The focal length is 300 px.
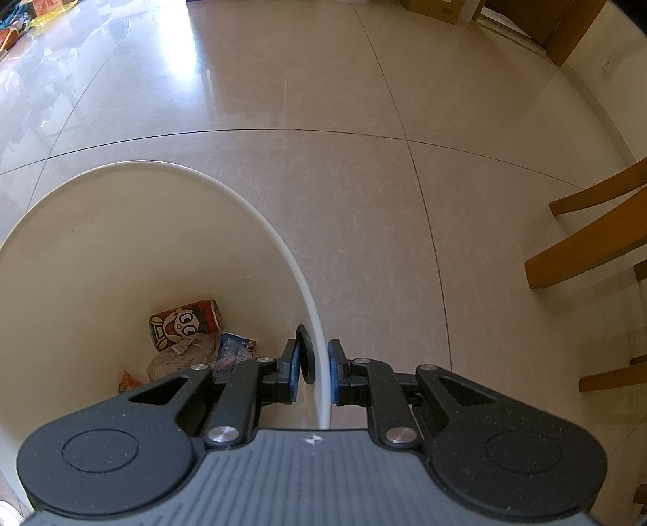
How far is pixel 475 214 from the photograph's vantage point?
524mm

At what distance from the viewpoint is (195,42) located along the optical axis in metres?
0.587

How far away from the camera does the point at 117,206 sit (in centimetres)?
15.9

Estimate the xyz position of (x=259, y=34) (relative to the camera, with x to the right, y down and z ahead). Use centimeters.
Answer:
(-16.5, -69.7, 62.4)

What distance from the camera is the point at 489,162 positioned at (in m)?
0.583

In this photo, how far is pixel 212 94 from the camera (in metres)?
0.525

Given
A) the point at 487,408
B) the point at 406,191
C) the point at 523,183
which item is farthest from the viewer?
the point at 523,183

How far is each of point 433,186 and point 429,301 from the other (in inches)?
9.10

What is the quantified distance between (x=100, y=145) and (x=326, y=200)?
0.492 m

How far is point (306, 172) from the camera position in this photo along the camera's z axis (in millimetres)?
491

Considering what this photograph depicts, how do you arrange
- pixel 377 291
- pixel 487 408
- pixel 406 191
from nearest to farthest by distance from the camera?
pixel 487 408 < pixel 377 291 < pixel 406 191

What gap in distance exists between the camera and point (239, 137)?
49.5 centimetres

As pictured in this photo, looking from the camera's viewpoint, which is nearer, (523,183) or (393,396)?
(393,396)

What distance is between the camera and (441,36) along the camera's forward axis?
796 millimetres

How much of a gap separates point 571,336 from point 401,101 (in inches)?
26.53

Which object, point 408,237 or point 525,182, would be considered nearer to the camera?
point 408,237

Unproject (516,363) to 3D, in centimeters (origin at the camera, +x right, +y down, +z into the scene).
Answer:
(36.6, 15.5, 44.5)

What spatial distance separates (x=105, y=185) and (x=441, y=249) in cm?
48.7

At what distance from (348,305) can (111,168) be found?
356 mm

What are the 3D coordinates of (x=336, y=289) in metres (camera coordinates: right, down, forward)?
(0.029, 0.015, 0.437)

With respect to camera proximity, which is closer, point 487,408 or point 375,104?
point 487,408

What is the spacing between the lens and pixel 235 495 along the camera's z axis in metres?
0.041

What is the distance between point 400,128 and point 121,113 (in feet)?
2.042
